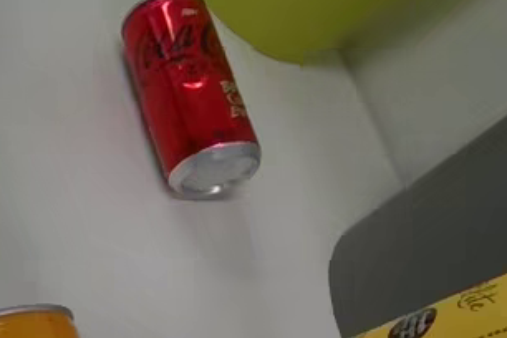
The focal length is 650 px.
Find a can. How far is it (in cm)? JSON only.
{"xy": [199, 125], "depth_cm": 33.1}
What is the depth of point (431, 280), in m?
0.350
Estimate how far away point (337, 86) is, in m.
0.547
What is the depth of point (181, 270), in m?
0.339
